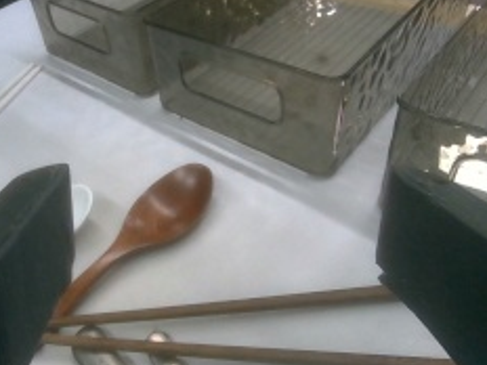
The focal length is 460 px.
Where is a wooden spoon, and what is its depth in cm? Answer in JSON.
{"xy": [164, 217], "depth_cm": 26.4}
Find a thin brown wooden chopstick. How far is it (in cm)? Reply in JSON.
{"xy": [362, 294], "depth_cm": 22.8}
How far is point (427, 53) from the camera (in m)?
0.355
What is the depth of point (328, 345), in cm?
21.5
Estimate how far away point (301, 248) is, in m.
0.256
